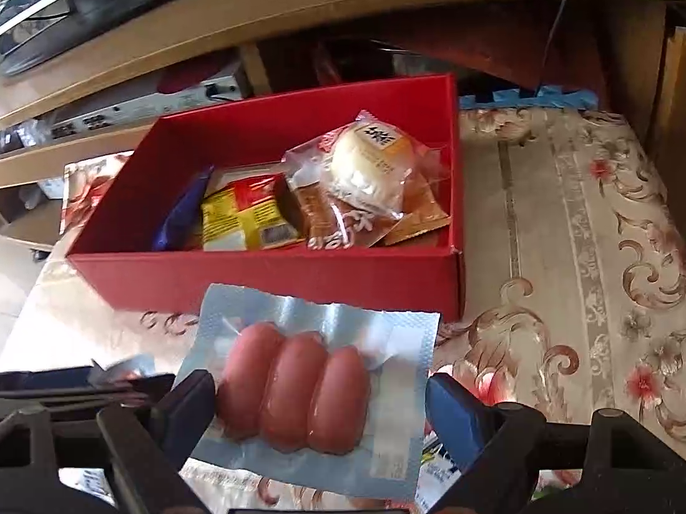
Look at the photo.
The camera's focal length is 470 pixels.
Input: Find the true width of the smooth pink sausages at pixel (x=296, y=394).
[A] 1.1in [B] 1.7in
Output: [B] 1.7in
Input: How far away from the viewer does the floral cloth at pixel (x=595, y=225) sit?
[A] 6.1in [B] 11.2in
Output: [B] 11.2in
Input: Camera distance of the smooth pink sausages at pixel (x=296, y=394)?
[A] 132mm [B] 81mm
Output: [A] 132mm
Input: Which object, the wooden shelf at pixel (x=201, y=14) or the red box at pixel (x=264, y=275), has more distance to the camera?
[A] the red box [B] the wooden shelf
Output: [B] the wooden shelf
